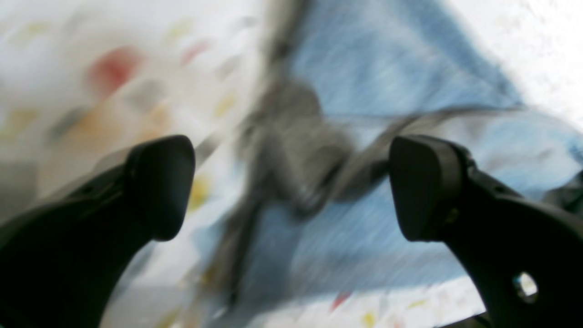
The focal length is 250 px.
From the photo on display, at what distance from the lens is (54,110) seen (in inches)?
3.66

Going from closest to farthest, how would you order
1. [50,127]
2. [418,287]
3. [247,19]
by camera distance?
[50,127] → [247,19] → [418,287]

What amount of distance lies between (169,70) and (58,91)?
40 mm

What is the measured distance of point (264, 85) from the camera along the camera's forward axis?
130 millimetres

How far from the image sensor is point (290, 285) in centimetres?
15.2

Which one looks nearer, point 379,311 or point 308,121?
point 308,121

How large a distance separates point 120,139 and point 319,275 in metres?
0.134

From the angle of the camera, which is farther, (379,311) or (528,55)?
(528,55)

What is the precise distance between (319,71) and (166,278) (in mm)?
134

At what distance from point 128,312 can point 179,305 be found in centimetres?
2.2

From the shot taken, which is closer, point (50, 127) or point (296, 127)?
point (50, 127)

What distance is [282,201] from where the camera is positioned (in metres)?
0.145

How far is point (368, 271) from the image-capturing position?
0.178m

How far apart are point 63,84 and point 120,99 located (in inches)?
0.72

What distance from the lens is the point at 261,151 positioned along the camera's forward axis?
5.30 inches

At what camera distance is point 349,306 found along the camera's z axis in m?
0.173

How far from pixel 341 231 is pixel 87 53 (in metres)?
0.157

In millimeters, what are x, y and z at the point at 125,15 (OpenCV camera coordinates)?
(-69, -61, 99)

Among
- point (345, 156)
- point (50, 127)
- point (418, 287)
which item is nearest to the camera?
point (50, 127)

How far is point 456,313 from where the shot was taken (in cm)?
22.9

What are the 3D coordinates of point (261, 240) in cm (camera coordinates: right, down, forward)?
(-2.0, 4.2, 14.2)

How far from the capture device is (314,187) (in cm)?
15.3

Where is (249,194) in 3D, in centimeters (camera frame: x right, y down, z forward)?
(-2.6, 1.5, 13.5)
